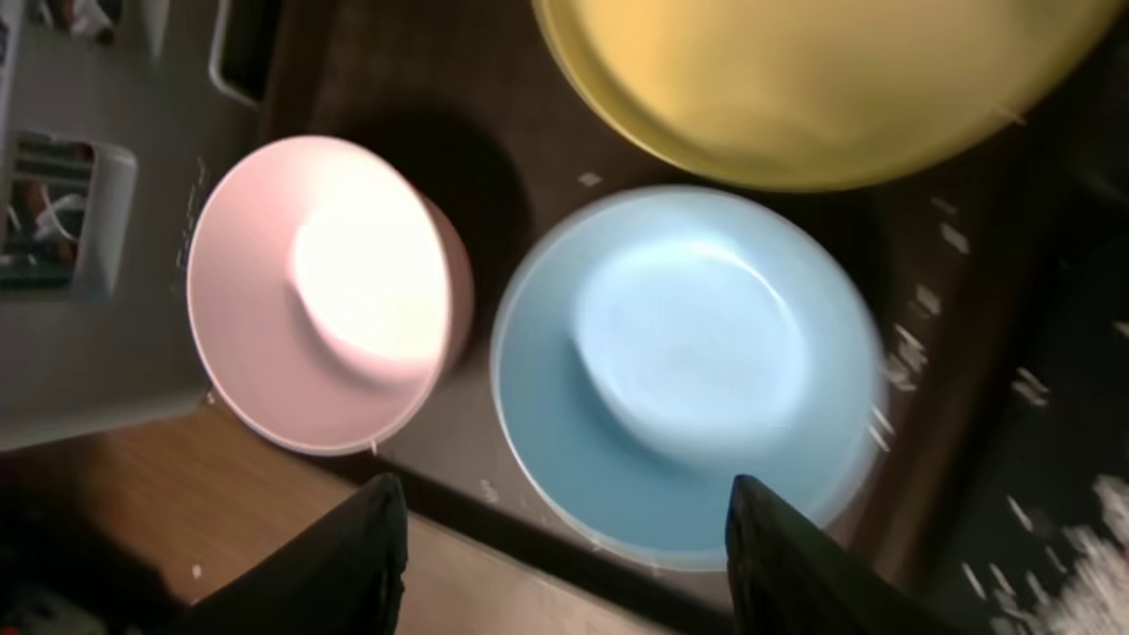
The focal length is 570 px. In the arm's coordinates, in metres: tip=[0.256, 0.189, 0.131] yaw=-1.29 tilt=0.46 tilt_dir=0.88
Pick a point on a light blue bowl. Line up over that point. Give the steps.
Light blue bowl: at (688, 376)
Spot straight below the gripper: (654, 385)
Gap right in the image ≈ 0.014 m
Gap up in the image ≈ 0.004 m
Image right, in the arm's axes = (cos(yaw), sin(yaw)) = (cos(-1.29), sin(-1.29)) = (0.277, -0.961)
Image up, in the arm's axes = (-sin(yaw), cos(yaw)) = (0.961, 0.277)
Move = gap right × image right + gap up × image up = 0.014 × (0.277, -0.961) + 0.004 × (0.961, 0.277) = (0.008, -0.012) m
Target = tip + move = (0.256, 0.189) + (0.008, -0.012) = (0.264, 0.177) m
Distance to move = √(0.008² + (-0.012)²) = 0.014 m
Lined up already (within 0.02 m)? 0.014 < 0.02, so yes
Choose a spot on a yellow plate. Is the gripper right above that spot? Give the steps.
Yellow plate: at (782, 94)
Spot straight below the gripper: (654, 385)
Gap right in the image ≈ 0.045 m
Gap up in the image ≈ 0.110 m
Image right, in the arm's axes = (cos(yaw), sin(yaw)) = (cos(-1.29), sin(-1.29)) = (0.277, -0.961)
Image up, in the arm's axes = (-sin(yaw), cos(yaw)) = (0.961, 0.277)
Move = gap right × image right + gap up × image up = 0.045 × (0.277, -0.961) + 0.110 × (0.961, 0.277) = (0.118, -0.013) m
Target = tip + move = (0.256, 0.189) + (0.118, -0.013) = (0.374, 0.176) m
Distance to move = √(0.118² + (-0.013)²) = 0.119 m
Lined up (within 0.02 m)? 0.119 ≥ 0.02, so no
